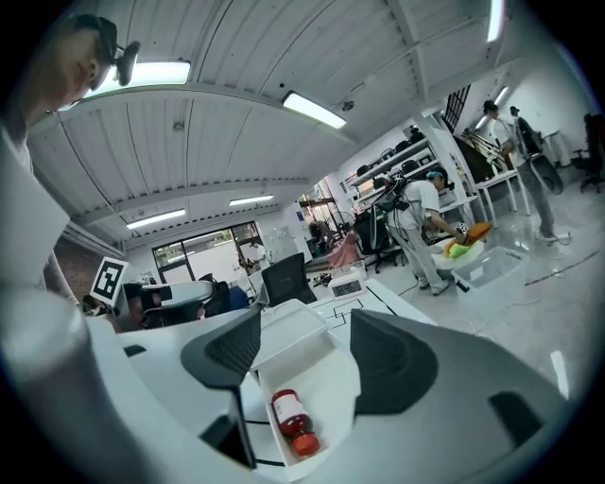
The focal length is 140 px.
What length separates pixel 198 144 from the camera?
60.20 inches

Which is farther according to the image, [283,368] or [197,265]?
[197,265]

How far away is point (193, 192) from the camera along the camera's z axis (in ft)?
7.55

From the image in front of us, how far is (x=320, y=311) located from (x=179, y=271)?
4806 millimetres

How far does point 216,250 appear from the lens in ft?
13.60

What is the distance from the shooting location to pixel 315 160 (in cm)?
332.0

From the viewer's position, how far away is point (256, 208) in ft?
15.31

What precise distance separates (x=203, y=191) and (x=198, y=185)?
0.508ft

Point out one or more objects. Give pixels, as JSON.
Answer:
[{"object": "open white box", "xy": [353, 377]}, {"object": "small red bottle", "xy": [292, 420]}]

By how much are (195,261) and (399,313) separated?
192.97 inches

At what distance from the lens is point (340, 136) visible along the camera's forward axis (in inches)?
95.69

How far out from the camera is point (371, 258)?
9.482ft

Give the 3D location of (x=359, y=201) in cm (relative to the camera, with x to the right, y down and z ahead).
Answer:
(136.5, -89.2, 318.6)

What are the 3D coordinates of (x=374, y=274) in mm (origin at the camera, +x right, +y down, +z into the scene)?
(1269, 612, 2296)

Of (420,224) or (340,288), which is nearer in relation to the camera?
(340,288)

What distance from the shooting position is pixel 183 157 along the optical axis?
158.4 centimetres

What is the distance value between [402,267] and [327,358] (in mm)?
2385
